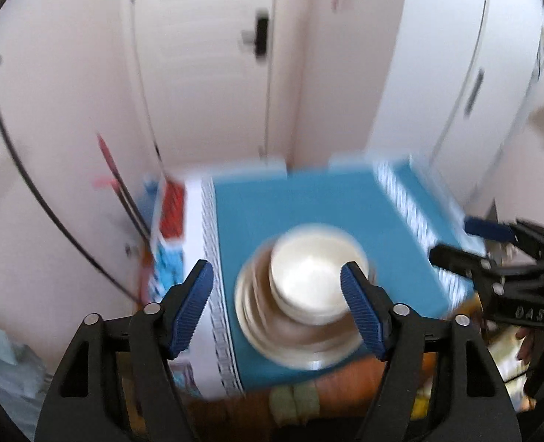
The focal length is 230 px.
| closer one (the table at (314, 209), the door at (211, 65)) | the table |
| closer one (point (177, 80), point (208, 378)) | point (208, 378) |
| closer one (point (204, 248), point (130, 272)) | point (204, 248) |
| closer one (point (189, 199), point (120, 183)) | point (189, 199) |
